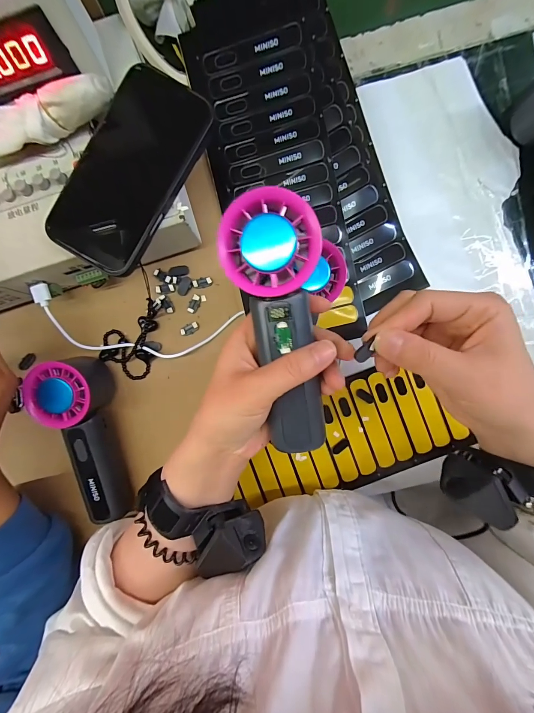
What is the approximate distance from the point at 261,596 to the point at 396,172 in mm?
387

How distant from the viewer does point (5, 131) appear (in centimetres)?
23.5

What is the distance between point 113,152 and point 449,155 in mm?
313

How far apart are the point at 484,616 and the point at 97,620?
0.840ft

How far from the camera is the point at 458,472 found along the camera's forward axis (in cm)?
21.1

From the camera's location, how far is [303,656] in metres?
0.166

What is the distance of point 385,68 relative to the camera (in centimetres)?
31.3

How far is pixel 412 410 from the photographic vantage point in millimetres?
310

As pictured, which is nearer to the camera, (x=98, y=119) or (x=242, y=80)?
(x=98, y=119)

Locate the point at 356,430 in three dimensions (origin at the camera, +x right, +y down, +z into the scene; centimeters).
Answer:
(8.8, 7.2, 30.7)

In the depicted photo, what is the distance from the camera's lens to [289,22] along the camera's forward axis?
0.282 m

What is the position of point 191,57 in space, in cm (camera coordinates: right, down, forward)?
(-7.0, -27.7, 29.0)

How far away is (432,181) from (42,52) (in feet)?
1.128

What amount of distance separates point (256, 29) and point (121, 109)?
155 millimetres

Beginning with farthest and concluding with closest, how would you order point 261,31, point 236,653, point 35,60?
point 261,31
point 35,60
point 236,653

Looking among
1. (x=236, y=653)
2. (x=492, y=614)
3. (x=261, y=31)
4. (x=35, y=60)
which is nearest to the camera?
(x=236, y=653)

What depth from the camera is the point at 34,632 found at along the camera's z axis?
0.261 m

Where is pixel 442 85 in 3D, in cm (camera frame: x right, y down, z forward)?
(16.9, -26.1, 30.1)

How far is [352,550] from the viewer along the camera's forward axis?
21.6cm

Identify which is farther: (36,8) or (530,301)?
(530,301)

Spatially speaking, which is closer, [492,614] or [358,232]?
[492,614]

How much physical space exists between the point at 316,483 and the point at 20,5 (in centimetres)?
41.8

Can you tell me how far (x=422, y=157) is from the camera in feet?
1.041
